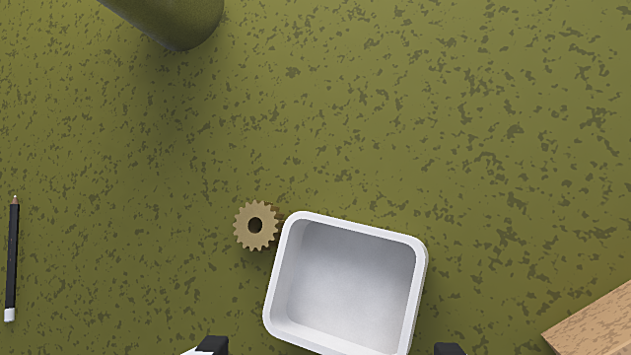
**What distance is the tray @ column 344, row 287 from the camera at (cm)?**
~26.8 cm

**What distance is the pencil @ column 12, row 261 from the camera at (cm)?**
~37.1 cm

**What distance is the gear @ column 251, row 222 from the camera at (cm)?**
~29.1 cm

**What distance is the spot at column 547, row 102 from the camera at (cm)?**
~24.9 cm

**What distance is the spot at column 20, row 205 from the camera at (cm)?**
~38.8 cm

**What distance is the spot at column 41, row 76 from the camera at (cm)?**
~40.9 cm

